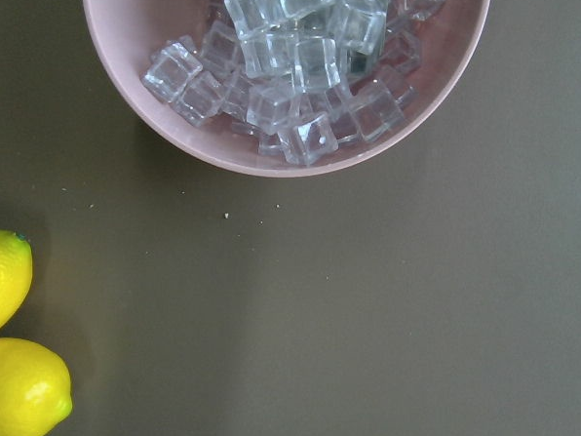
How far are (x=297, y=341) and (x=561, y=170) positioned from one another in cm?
22.1

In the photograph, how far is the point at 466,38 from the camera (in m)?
0.219

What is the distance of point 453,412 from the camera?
0.326m

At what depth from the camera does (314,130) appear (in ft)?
0.792

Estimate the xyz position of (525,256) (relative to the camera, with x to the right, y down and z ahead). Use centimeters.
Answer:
(16.5, 2.7, 31.4)

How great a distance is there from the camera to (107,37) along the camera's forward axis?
0.758 ft

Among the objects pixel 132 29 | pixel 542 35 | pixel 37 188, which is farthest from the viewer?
pixel 37 188

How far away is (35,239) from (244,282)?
15.8 cm

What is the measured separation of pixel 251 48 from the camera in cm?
23.5

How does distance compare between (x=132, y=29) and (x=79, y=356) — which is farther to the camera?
(x=79, y=356)

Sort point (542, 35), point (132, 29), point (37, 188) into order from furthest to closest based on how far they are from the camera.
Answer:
point (37, 188)
point (542, 35)
point (132, 29)

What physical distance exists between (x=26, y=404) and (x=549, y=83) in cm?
40.4

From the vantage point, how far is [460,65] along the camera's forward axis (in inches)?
8.42

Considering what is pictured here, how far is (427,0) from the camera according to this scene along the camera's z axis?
9.96 inches

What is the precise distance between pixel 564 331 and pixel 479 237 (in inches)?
3.55

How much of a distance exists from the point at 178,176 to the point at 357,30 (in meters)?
0.166

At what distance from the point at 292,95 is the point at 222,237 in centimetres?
13.1

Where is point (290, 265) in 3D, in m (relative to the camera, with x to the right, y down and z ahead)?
(0.000, 0.034, 0.326)

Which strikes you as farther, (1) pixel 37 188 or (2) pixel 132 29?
(1) pixel 37 188

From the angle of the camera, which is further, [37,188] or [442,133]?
[37,188]

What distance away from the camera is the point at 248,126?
0.285 m

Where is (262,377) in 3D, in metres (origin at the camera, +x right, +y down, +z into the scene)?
(-0.020, 0.118, 0.334)

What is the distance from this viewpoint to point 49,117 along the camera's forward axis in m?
0.328
